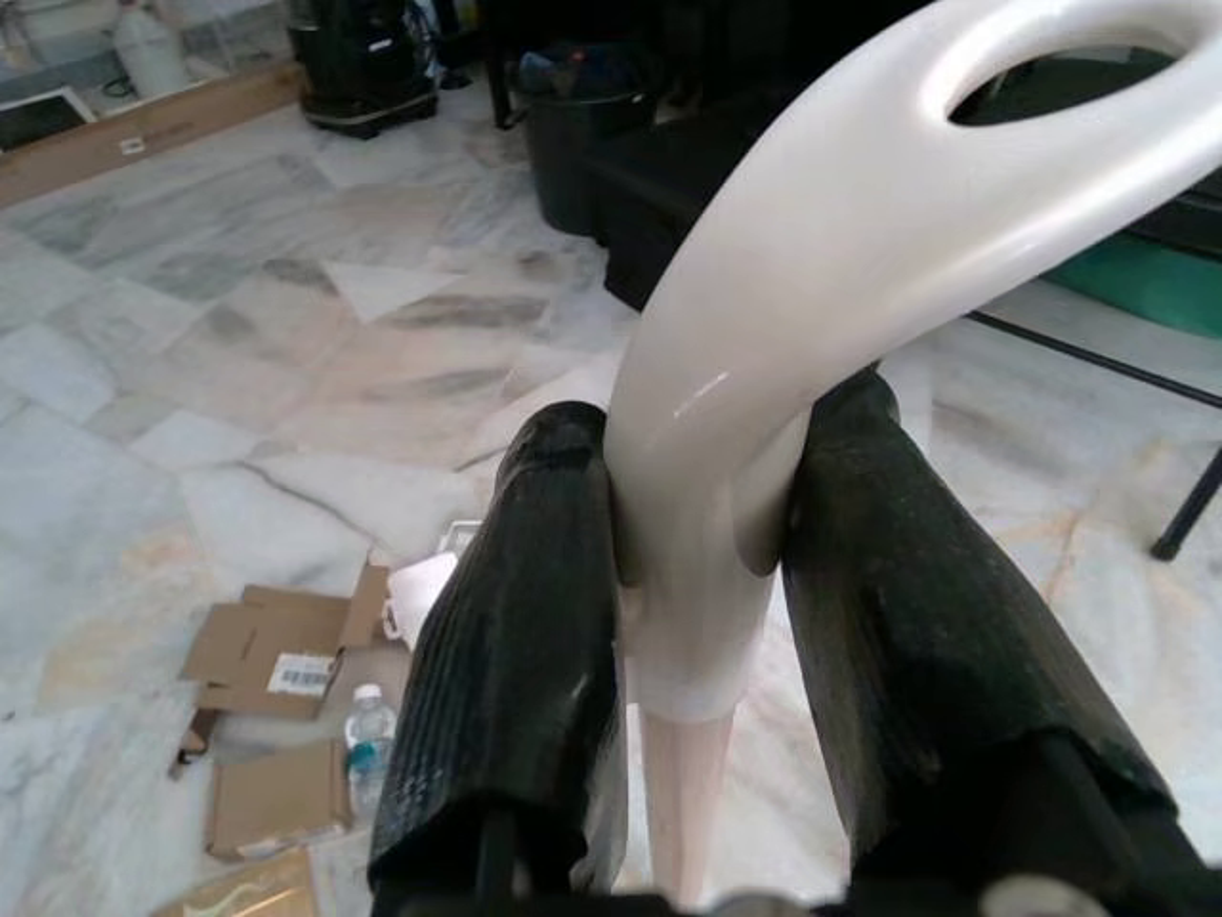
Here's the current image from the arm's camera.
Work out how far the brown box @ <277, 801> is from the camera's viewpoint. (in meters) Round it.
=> around 0.73 m
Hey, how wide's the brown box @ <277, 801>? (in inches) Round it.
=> around 4 in
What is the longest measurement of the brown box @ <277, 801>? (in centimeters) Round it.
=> around 13 cm
